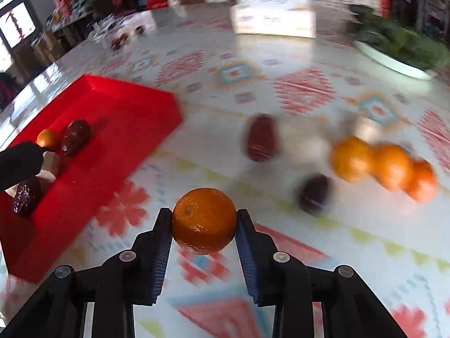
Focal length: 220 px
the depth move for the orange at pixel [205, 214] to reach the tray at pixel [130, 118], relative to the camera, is farther
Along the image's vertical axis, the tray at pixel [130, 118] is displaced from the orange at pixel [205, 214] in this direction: up.
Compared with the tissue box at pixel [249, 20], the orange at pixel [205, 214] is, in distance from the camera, closer.
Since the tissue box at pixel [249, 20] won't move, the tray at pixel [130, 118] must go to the right in the image to meet it.
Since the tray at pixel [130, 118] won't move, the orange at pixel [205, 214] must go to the left in the image to meet it.
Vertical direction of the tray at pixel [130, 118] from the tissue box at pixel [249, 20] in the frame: down
